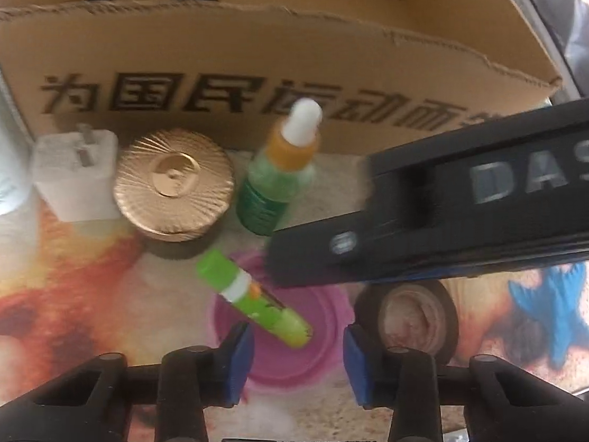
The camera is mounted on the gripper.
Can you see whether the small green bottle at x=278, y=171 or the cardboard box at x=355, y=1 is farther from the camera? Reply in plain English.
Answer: The cardboard box, by depth.
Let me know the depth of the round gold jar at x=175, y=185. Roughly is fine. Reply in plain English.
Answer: Somewhere near 0.18 meters.
